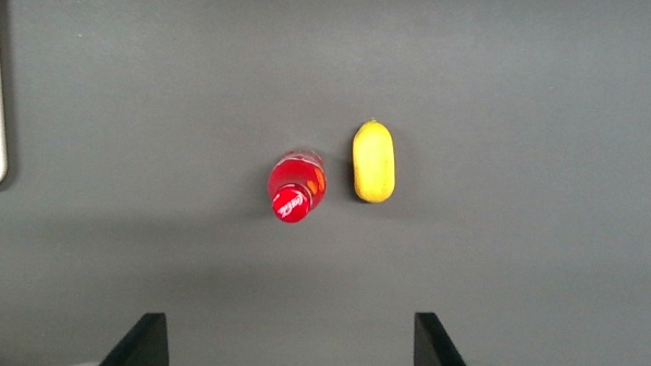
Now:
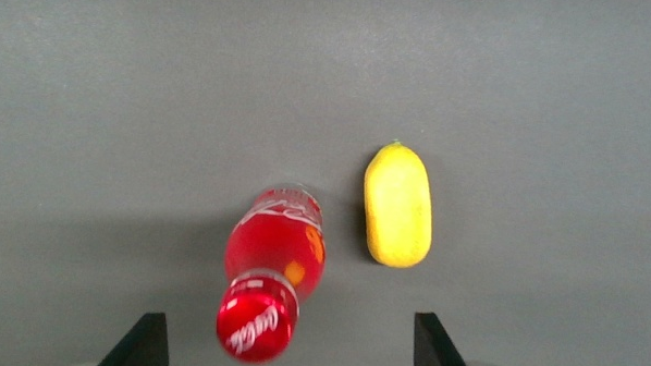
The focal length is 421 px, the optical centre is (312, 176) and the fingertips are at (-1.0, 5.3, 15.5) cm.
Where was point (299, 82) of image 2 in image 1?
[309, 79]
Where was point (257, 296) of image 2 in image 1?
[291, 189]
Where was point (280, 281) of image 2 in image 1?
[303, 187]
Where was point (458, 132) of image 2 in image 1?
[416, 113]
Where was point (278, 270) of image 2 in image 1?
[302, 182]
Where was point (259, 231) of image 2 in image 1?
[288, 168]
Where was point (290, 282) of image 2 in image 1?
[308, 189]
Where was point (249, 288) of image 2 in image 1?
[286, 187]
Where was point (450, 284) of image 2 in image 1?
[410, 219]
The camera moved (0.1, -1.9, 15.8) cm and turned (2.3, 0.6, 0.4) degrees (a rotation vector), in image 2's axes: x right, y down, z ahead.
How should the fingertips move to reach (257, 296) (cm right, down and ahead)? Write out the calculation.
Match in image 1: (291, 189)
Lens distortion: small
Corrected for the turn = (291, 189) rotated by (-2.3, -0.6, -0.4) degrees = (287, 206)
Parallax in y = 206 − 296 = -90 px
Pixels from centre = 206 − 176 = 30 px
Depth = (focal length × move down − pixels from centre × move ahead) / parallax = (421 × (-1.9) − 30 × 15.8) / (-90) = (-799.9 − 474) / (-90) = -1273.9 / (-90) = 14.2 cm
Right of the camera = (x − centre x) × depth / focal length = (257 − 312) × 14.2 / 421 = -1.9 cm
Down from the camera = (y − centre y) × depth / focal length = (296 − 176) × 14.2 / 421 = 4.0 cm
Offset = (right, down, depth) − fingertips = (-1.9, 4.0, 14.2) − (-1.0, 5.3, 15.5) = (-0.9, -1.3, -1.3) cm
If I closed now, would that point be between the fingertips? maybe
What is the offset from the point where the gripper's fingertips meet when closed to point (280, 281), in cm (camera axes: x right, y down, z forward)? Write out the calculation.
Match in image 1: (303, 187)
Lens distortion: small
Corrected for the turn = (303, 187) rotated by (-2.3, -0.6, -0.4) degrees = (299, 204)
Parallax in y = 204 − 281 = -77 px
Pixels from centre = 204 − 176 = 28 px
Depth = (focal length × move down − pixels from centre × move ahead) / parallax = (421 × (-1.9) − 28 × 15.8) / (-77) = (-799.9 − 442.4) / (-77) = -1242.3 / (-77) = 16.1 cm
Right of the camera = (x − centre x) × depth / focal length = (280 − 312) × 16.1 / 421 = -1.2 cm
Down from the camera = (y − centre y) × depth / focal length = (281 − 176) × 16.1 / 421 = 4.0 cm
Offset = (right, down, depth) − fingertips = (-1.2, 4.0, 16.1) − (-1.0, 5.3, 15.5) = (-0.2, -1.3, 0.6) cm
If I closed now, would that point be between the fingertips? maybe
